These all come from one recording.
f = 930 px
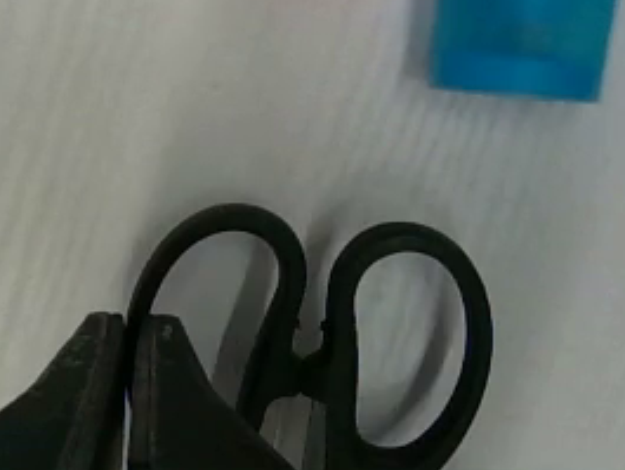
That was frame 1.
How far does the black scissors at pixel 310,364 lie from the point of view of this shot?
0.155 m
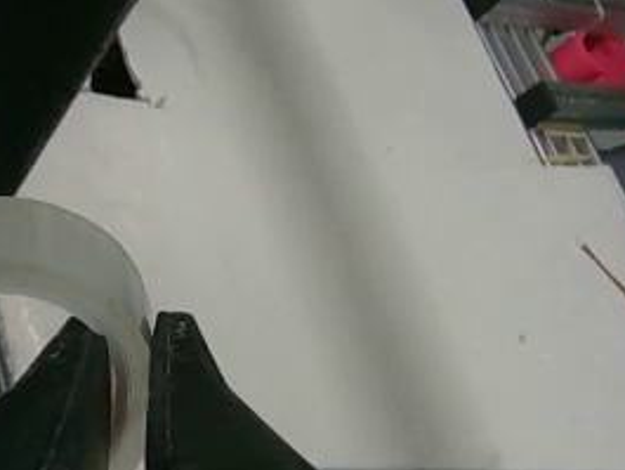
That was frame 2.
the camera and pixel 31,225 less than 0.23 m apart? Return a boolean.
True
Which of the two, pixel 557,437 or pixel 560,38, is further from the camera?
Pixel 560,38
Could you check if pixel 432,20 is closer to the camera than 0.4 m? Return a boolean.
False
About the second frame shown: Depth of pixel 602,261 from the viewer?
0.789 m
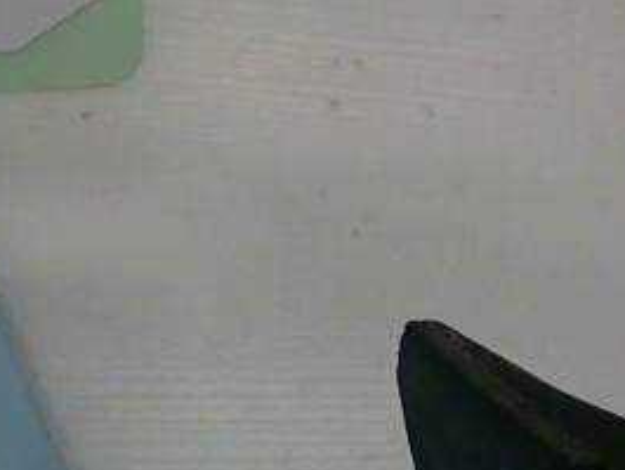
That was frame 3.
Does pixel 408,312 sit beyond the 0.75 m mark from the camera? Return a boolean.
False
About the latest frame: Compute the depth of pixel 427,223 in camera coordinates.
0.335 m
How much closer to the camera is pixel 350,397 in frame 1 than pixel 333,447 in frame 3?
0.181 m
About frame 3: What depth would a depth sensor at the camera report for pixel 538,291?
0.350 m
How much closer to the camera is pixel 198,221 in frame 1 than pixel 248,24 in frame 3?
0.160 m
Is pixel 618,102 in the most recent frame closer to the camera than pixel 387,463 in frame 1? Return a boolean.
False
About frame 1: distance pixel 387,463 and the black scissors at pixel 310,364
0.022 m
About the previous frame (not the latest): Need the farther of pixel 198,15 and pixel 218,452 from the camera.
Pixel 198,15
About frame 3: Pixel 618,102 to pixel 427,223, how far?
0.083 m
